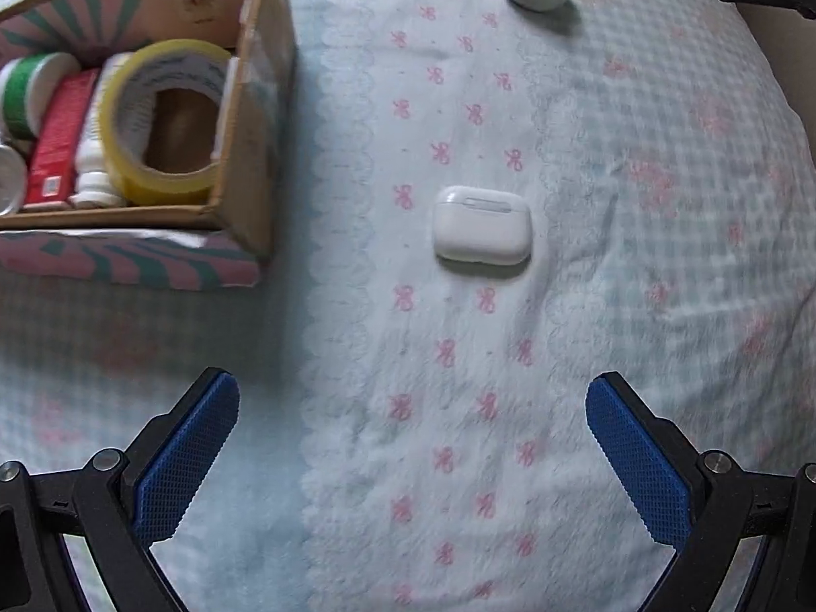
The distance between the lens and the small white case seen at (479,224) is 23.2 cm.
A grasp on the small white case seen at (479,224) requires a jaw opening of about 5.8 cm.
